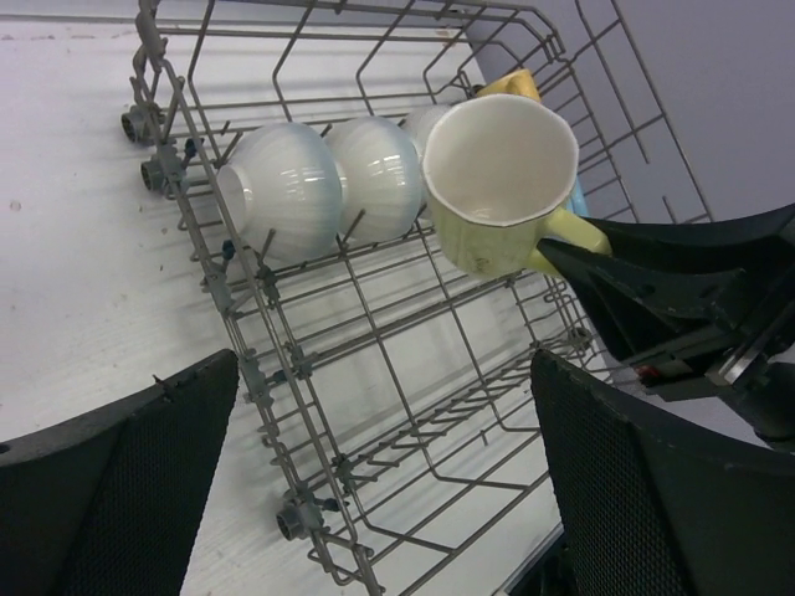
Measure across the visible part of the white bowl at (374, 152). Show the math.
Physical size ≈ 11.0 cm
Opposite edges: (368, 116), (385, 239)
Apparent size = sqrt((385 - 368)^2 + (239 - 116)^2) = 124 px
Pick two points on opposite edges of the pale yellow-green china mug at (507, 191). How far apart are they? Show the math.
Physical size ≈ 10.1 cm
Opposite edges: (478, 98), (532, 269)
Apparent size = sqrt((532 - 478)^2 + (269 - 98)^2) = 179 px
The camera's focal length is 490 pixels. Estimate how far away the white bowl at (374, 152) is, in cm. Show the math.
Depth = focal length * physical size / apparent size = 490 * 11.0 / 124 = 43.5 cm
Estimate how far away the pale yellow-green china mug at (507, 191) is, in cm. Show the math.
Depth = focal length * physical size / apparent size = 490 * 10.1 / 179 = 27.6 cm
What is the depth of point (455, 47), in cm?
72.7
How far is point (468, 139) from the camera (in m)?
0.281
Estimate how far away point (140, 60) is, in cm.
35.4
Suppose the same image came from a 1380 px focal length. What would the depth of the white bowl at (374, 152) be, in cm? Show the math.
Depth = focal length * physical size / apparent size = 1380 * 11.0 / 124 = 122.4 cm
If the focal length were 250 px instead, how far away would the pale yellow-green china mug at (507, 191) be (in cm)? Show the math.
Depth = focal length * physical size / apparent size = 250 * 10.1 / 179 = 14.1 cm
